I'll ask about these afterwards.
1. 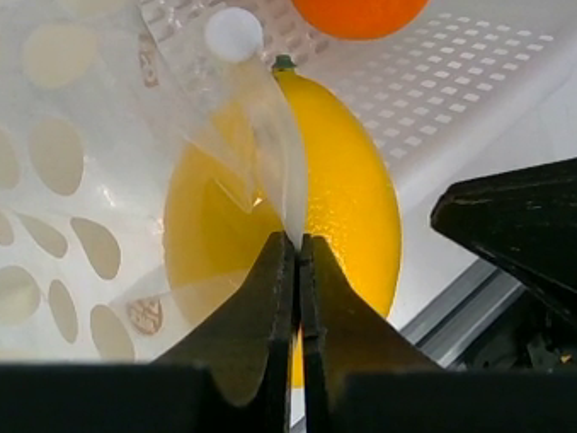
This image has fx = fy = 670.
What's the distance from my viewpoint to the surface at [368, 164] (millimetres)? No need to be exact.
166 mm
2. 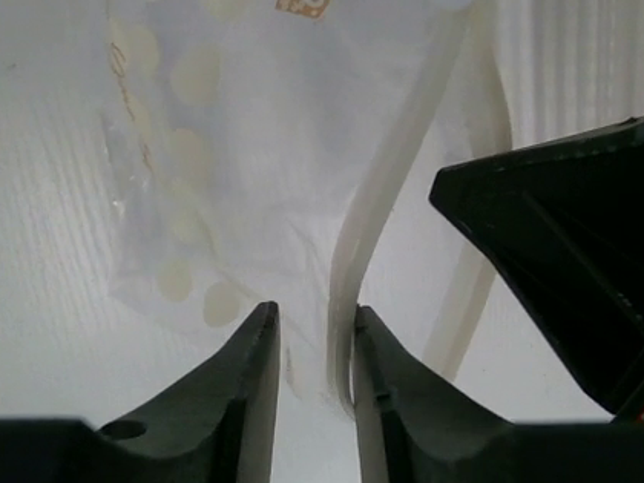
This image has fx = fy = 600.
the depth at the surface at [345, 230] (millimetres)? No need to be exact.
271 mm
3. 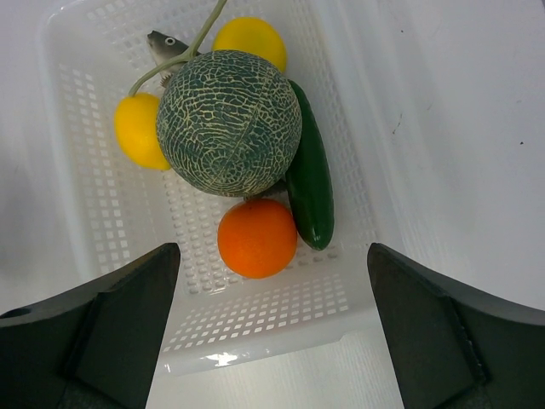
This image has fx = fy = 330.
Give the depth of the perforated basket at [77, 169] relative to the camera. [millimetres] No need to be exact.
299 mm
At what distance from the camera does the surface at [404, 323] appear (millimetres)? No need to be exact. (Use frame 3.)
110 mm
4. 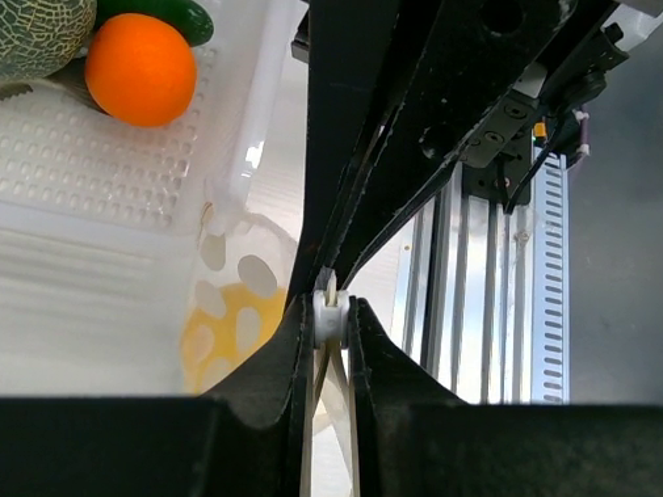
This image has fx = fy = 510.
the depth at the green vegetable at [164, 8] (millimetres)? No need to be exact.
377 mm
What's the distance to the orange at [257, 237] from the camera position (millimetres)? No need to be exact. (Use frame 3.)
288 mm
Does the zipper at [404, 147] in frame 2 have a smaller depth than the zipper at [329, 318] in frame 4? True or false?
False
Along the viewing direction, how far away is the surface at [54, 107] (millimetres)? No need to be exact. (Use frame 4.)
385 mm
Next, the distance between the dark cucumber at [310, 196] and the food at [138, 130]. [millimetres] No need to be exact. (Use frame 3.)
179 mm
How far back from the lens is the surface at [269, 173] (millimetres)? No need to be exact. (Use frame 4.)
427 mm
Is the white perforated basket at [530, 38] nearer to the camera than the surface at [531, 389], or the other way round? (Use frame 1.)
The surface at [531, 389]
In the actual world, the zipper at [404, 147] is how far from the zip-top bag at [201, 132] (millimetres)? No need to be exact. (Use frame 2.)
89 mm
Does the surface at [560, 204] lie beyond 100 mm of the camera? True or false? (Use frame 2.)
True
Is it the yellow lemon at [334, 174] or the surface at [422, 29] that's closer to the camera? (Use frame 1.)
The yellow lemon at [334, 174]
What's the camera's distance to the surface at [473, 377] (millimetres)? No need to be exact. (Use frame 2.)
314 mm
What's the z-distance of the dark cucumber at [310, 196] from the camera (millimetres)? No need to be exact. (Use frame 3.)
305 mm
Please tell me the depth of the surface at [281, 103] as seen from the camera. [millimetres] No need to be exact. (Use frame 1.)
157 mm
